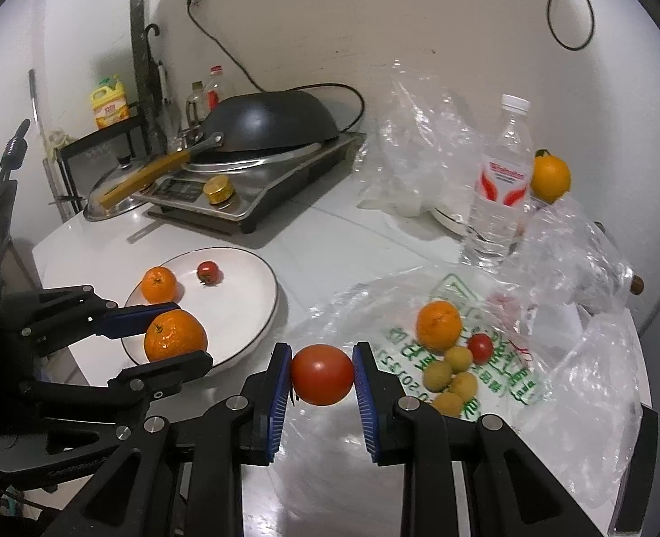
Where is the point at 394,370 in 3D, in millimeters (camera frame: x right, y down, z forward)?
(58, 89, 230)

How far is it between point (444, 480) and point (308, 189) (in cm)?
52.8

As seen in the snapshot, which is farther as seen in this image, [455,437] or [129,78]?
[129,78]

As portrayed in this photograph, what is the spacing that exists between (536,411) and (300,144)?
20.01 inches

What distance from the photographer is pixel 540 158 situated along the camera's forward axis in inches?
15.03

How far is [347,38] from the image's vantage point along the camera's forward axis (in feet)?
1.589

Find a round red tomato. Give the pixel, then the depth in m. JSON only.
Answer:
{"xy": [322, 373], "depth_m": 0.106}

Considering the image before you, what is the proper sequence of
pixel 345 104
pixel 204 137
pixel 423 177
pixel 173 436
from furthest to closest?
pixel 345 104
pixel 204 137
pixel 423 177
pixel 173 436

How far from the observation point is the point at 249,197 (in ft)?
1.115

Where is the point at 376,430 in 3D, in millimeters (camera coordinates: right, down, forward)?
(14, 45, 68)

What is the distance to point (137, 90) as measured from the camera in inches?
28.92

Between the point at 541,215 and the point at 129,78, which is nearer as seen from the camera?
the point at 541,215

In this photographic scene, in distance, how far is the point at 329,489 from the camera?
148mm

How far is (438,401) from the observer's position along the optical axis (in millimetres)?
187

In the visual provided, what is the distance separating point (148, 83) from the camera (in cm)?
72.4

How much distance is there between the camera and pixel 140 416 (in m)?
0.090

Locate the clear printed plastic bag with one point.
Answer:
(371,307)

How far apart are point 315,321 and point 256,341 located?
6.3 centimetres

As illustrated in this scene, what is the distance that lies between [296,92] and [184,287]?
428 millimetres
